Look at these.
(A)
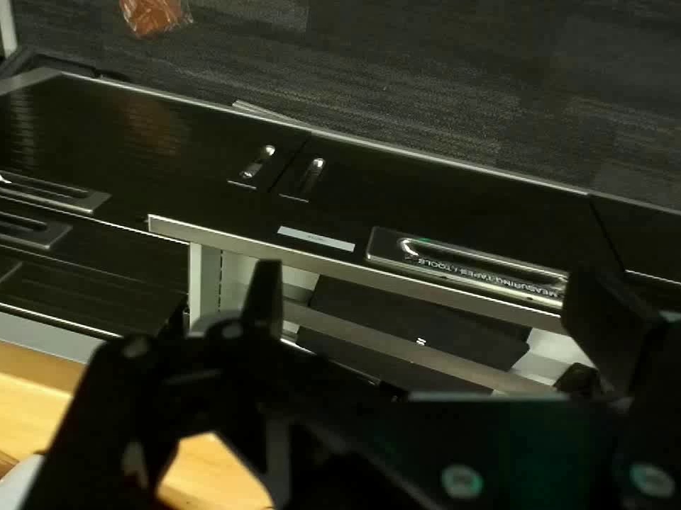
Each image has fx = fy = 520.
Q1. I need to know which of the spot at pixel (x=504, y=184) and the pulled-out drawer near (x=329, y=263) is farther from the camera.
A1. the spot at pixel (x=504, y=184)

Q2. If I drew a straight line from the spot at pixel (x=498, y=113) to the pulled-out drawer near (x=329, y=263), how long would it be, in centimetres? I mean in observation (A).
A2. 94.1 cm

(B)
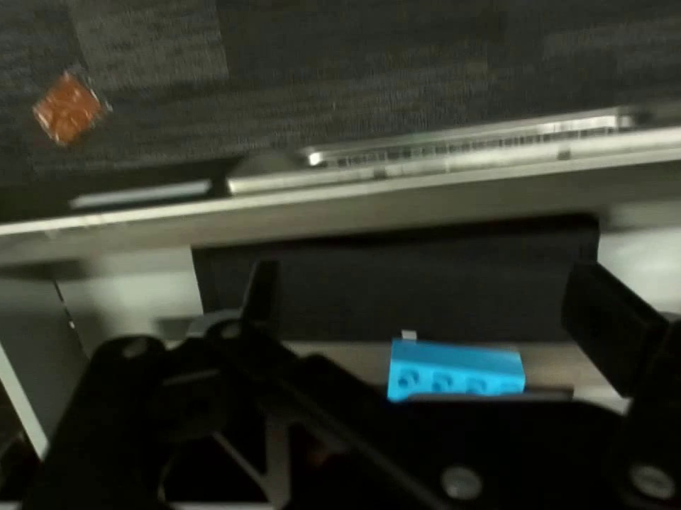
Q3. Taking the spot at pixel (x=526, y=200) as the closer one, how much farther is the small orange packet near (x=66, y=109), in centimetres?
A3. 99.2 cm

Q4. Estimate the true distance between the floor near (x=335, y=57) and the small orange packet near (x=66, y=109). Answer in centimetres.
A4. 65.3 cm

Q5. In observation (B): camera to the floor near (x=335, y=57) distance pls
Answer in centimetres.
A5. 107.8 cm

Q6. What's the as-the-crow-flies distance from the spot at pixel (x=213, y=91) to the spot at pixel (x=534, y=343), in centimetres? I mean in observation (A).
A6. 116.0 cm

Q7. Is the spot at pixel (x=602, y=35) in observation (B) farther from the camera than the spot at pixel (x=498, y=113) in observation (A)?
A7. no

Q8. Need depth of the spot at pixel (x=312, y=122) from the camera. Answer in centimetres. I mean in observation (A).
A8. 137.4 cm

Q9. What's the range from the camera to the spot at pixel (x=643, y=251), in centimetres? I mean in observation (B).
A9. 28.0 cm

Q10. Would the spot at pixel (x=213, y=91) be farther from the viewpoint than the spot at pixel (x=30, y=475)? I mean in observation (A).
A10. yes

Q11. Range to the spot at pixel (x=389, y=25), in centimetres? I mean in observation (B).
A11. 103.5 cm

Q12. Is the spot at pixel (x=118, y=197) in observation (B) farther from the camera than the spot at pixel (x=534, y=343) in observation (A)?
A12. no

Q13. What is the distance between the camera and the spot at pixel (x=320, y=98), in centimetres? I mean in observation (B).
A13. 112.2 cm

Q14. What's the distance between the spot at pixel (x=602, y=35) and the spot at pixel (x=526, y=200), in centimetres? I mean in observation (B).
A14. 95.3 cm

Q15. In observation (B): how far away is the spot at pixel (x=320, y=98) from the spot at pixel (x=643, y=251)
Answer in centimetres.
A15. 92.9 cm

